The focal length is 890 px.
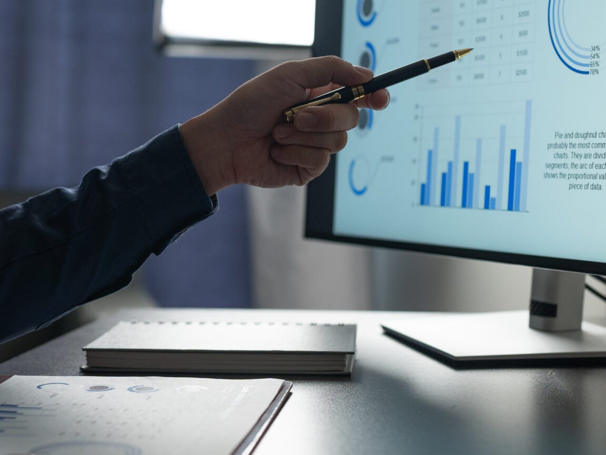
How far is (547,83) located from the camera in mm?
783

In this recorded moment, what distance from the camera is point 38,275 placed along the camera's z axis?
0.76m

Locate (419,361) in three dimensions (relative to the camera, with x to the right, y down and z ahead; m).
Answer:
(0.10, 0.12, 0.80)

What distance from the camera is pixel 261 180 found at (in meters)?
0.85

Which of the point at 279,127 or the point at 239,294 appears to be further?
the point at 239,294

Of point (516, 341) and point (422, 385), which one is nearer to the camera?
point (422, 385)

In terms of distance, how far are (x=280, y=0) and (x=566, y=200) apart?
3.93ft

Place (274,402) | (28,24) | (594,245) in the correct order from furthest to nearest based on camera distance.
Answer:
(28,24), (594,245), (274,402)

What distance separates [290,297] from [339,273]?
0.12m

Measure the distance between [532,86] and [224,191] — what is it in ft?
3.87

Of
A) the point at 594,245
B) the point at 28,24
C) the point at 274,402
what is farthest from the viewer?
the point at 28,24

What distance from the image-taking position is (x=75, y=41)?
6.01ft

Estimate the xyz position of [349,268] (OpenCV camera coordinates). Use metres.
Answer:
(0.09, 0.08, 1.85)

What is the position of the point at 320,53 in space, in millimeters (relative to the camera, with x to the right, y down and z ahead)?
(20, -204, 1035)

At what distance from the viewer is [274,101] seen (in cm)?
80

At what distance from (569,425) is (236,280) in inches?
54.3

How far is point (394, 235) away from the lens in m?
0.94

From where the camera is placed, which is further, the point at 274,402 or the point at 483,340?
the point at 483,340

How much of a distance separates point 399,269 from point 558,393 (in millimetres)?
1102

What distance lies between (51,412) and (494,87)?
0.49 m

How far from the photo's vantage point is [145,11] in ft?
6.04

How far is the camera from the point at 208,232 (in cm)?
192

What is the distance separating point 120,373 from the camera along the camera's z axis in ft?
2.40
